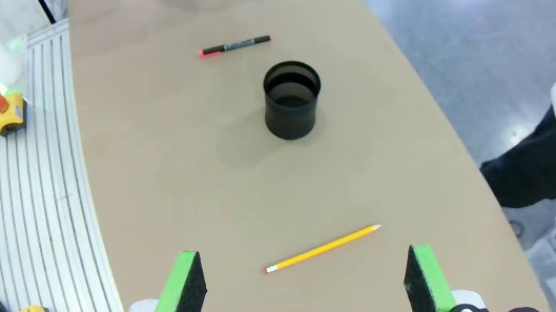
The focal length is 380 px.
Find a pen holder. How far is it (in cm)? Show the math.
Position in the image: (292, 84)
Edges: (291, 61), (291, 139)
Size in the image = 139 - 61 = 78 px
Real size ≈ 12.0 cm
Depth = focal length * real size / size in the image = 380 * 12.0 / 78 = 58.5 cm
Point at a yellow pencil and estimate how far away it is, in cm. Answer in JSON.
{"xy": [369, 229], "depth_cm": 54.4}
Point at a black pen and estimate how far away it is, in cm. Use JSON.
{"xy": [212, 50], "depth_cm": 66.4}
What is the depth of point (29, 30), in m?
1.74
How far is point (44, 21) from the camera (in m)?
1.80
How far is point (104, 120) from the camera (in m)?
0.61
